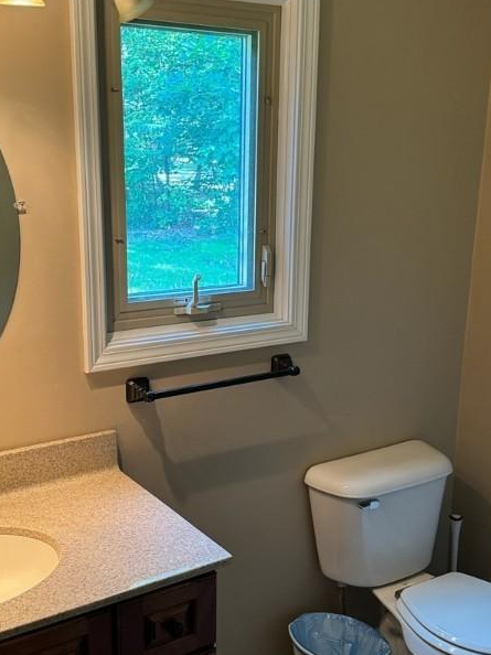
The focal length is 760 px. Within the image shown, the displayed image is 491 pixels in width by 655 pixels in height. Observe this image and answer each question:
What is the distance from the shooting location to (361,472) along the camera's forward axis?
222cm

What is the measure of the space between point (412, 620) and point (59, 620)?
3.71ft

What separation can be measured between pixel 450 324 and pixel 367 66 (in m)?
0.88

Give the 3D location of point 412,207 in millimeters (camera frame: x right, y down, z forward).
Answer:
(499, -359, 2285)

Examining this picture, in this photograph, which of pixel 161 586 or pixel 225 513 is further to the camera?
pixel 225 513

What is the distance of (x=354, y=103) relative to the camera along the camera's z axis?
209cm

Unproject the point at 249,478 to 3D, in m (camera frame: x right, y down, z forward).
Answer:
(0.01, 0.43, 2.16)

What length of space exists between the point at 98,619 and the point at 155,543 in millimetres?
202

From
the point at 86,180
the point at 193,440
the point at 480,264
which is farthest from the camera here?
the point at 480,264

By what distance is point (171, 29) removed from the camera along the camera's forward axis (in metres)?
1.82

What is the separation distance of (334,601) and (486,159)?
4.86 ft

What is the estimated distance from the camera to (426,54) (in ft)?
7.19

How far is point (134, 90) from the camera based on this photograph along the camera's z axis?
1.80 metres

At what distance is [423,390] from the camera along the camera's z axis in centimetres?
249

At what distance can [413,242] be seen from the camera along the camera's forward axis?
232cm

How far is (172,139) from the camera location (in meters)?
1.88

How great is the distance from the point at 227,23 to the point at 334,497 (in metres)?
1.32

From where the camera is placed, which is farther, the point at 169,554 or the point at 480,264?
the point at 480,264

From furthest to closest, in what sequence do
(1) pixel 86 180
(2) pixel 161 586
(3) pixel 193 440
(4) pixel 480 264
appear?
(4) pixel 480 264, (3) pixel 193 440, (1) pixel 86 180, (2) pixel 161 586

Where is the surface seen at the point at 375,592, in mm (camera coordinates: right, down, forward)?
(394, 803, 2286)

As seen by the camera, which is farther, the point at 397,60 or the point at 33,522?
the point at 397,60

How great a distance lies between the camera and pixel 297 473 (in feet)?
7.41

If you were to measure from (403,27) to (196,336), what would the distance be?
1044mm
